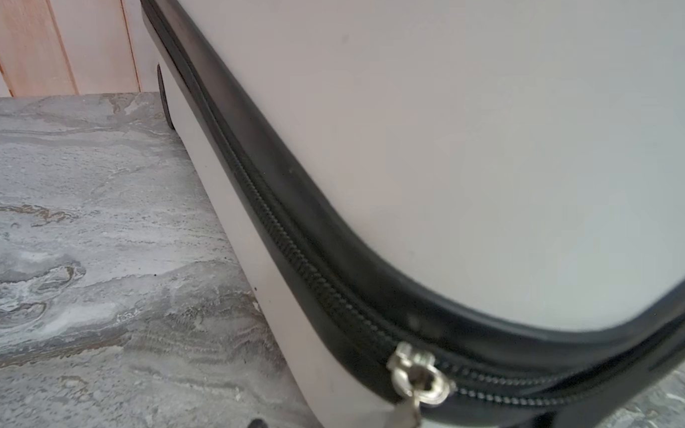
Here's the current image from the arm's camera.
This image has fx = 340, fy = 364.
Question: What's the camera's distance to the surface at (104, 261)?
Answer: 21.4 cm

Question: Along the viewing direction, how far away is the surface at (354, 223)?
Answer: 7.4 cm

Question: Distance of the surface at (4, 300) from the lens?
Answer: 18.2 cm

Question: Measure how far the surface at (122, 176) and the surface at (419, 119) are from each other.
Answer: 30.5 cm

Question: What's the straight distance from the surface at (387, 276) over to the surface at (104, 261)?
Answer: 22.4 cm

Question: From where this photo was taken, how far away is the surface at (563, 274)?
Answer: 5.8 cm

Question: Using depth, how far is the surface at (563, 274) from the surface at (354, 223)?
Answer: 3.9 cm

